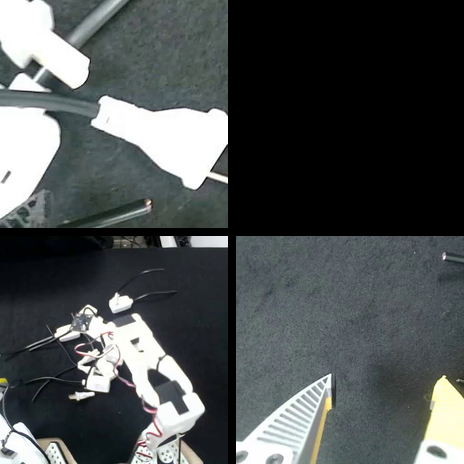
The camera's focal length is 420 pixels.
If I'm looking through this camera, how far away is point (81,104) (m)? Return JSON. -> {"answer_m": 0.129}
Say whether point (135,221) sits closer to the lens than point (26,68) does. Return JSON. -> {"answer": false}
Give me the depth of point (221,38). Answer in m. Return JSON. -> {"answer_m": 0.134}
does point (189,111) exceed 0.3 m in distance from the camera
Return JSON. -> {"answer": false}
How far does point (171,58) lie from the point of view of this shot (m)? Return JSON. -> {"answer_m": 0.134}
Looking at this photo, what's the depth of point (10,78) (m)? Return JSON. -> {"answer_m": 0.129}
